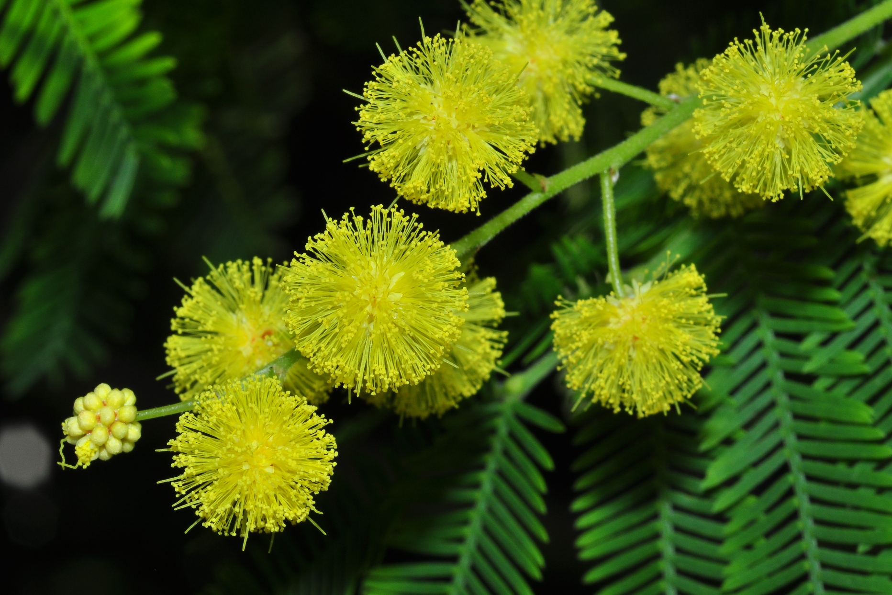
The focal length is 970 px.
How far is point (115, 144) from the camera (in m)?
0.051
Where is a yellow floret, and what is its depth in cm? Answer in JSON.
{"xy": [375, 301], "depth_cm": 4.3}
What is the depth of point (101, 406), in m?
0.040
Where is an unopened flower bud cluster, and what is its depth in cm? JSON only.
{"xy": [103, 424], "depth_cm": 4.0}
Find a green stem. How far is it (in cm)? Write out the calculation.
Position in the image: (577, 175)
Opposite edges: (456, 250), (891, 0)
Apparent span = sqrt((891 - 456)^2 + (250 - 0)^2) = 502 px
True span ≈ 2.4 cm
Depth = focal length * true span / apparent span = 970 * 2.4 / 502 = 4.6 cm
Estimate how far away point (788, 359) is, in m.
0.052
